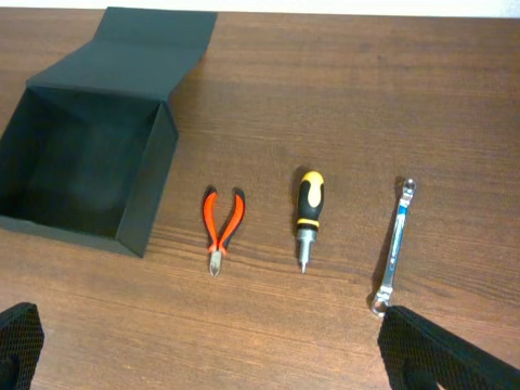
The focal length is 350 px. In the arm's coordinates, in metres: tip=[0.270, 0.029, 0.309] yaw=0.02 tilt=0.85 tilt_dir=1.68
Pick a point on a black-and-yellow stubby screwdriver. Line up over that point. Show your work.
Black-and-yellow stubby screwdriver: at (311, 196)
Spot straight below the gripper: (242, 342)
Gap right in the picture ≈ 0.087 m
Gap up in the picture ≈ 0.158 m
Picture right, in the arm's axes = (cos(yaw), sin(yaw)) = (cos(0.02), sin(0.02)) = (1.000, 0.020)
Picture up, in the arm's axes = (-sin(yaw), cos(yaw)) = (-0.020, 1.000)
Move = gap right × picture right + gap up × picture up = 0.087 × (1.000, 0.020) + 0.158 × (-0.020, 1.000) = (0.084, 0.160) m
Target = tip + move = (0.270, 0.029) + (0.084, 0.160) = (0.354, 0.189) m
Distance to move = √(0.084² + 0.160²) = 0.181 m
Lined up before the move (within 0.02 m)? 0.181 ≥ 0.02, so no
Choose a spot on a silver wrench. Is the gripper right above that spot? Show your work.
Silver wrench: at (380, 299)
Spot straight below the gripper: (242, 342)
Gap right in the picture ≈ 0.154 m
Gap up in the picture ≈ 0.044 m
Picture right, in the arm's axes = (cos(yaw), sin(yaw)) = (cos(0.02), sin(0.02)) = (1.000, 0.020)
Picture up, in the arm's axes = (-sin(yaw), cos(yaw)) = (-0.020, 1.000)
Move = gap right × picture right + gap up × picture up = 0.154 × (1.000, 0.020) + 0.044 × (-0.020, 1.000) = (0.153, 0.047) m
Target = tip + move = (0.270, 0.029) + (0.153, 0.047) = (0.423, 0.076) m
Distance to move = √(0.153² + 0.047²) = 0.160 m
Lined up (within 0.02 m)? 0.160 ≥ 0.02, so no
